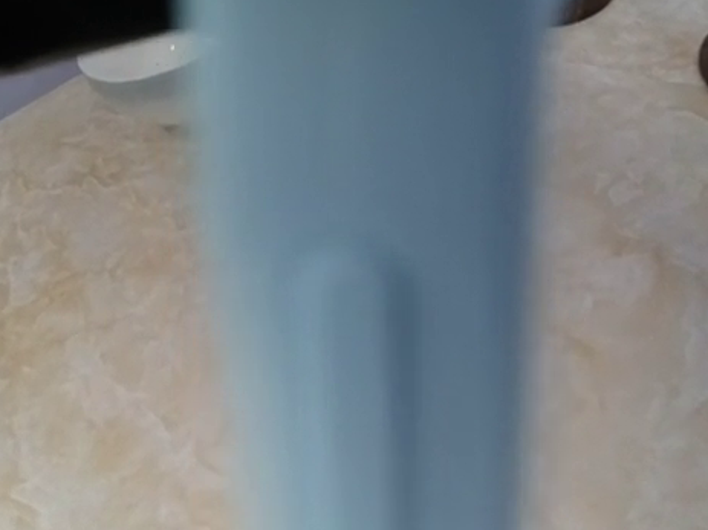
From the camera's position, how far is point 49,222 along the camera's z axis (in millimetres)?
452

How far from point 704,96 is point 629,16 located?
0.087 meters

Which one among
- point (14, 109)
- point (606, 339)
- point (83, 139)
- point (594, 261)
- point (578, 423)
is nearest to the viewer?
point (578, 423)

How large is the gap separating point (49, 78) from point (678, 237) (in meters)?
0.461

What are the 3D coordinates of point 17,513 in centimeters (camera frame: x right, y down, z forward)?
(-15.1, 11.2, 32.6)

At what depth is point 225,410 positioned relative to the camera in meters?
0.337

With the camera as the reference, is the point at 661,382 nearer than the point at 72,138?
Yes

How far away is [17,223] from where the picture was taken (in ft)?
1.508

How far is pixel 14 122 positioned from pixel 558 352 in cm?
42.4

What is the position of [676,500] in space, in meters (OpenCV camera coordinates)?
(0.117, 0.086, 0.264)

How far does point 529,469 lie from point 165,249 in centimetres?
22.6

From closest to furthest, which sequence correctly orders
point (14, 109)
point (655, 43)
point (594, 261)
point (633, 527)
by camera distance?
point (633, 527) → point (594, 261) → point (655, 43) → point (14, 109)

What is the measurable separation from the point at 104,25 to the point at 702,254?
299 millimetres

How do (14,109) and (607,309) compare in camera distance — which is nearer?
(607,309)

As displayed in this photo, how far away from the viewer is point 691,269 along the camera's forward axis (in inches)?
12.77

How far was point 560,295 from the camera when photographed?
0.333 metres

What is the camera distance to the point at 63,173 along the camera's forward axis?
0.480 metres

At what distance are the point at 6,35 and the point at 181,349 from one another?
27.8 centimetres

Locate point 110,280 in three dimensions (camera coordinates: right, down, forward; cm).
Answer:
(-13.0, 0.8, 40.7)

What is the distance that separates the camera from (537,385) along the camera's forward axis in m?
0.308

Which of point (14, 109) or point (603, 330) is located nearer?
point (603, 330)

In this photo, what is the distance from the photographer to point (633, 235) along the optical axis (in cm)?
34.4

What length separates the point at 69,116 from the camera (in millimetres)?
523
